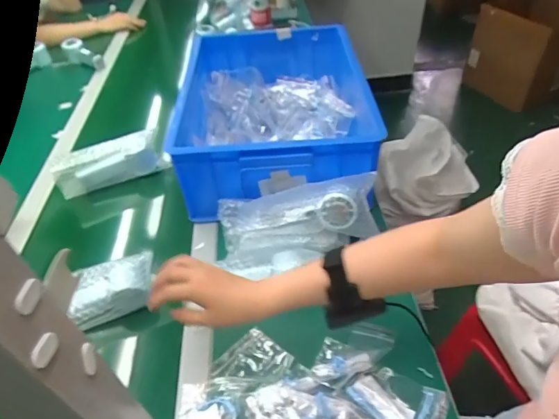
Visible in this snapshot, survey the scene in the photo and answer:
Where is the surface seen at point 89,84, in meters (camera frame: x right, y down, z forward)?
(-0.526, -0.346, 1.127)

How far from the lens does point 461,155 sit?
137.7 centimetres

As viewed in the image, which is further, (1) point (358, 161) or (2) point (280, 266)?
(1) point (358, 161)

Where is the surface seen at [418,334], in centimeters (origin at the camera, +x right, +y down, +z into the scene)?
(18.5, 16.7, 54.1)

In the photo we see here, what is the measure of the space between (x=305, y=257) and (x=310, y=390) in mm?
171

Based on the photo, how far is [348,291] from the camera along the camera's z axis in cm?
42.5

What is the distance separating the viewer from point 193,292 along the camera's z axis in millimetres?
440

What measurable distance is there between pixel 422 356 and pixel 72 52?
1204mm

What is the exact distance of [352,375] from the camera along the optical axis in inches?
19.97

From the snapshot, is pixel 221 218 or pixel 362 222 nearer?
pixel 362 222

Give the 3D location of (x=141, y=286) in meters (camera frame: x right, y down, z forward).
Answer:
(-0.199, 0.111, 0.586)

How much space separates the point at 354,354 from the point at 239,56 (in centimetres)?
69.2

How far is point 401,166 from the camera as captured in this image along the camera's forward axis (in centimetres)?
131.7

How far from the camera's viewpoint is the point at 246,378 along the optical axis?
1.725 ft

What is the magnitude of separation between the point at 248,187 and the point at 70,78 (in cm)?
75.0

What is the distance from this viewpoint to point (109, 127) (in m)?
1.481

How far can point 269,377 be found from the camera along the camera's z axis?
0.526 metres

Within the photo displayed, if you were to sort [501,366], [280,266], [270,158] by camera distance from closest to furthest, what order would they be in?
[280,266]
[270,158]
[501,366]

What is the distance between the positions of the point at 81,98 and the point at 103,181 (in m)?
0.413

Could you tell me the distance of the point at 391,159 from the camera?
1297mm

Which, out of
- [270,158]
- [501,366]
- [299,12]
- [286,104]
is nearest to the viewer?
[270,158]

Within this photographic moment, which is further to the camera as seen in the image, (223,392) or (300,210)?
(300,210)

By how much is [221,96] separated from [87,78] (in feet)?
1.644
